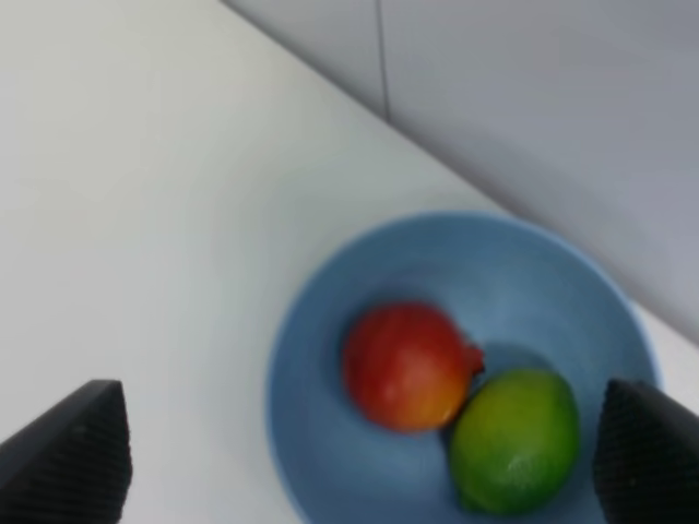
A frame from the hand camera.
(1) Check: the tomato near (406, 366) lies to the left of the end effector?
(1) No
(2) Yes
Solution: (1)
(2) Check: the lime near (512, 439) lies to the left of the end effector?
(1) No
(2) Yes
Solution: (1)
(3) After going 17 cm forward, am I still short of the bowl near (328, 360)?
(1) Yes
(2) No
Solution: (1)
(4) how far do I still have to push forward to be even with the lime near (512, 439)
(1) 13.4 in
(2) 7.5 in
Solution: (2)
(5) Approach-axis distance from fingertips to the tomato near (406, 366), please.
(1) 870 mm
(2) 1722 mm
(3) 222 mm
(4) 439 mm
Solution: (3)
